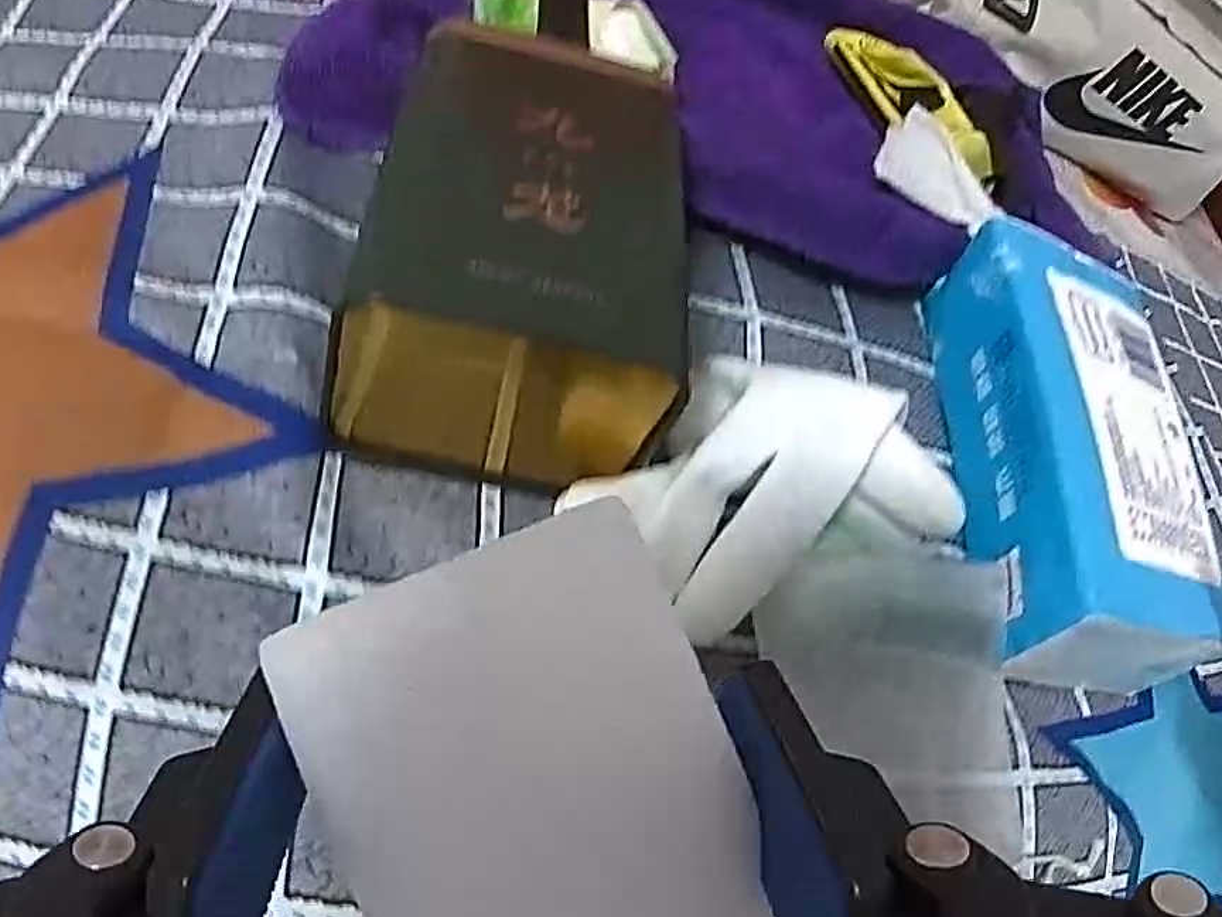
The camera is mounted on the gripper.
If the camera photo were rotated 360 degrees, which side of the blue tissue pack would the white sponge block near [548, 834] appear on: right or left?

Left.

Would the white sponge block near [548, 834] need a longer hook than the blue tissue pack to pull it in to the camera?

No.

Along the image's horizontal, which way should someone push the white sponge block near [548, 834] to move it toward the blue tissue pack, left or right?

Right.

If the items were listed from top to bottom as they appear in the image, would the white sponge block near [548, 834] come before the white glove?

No.

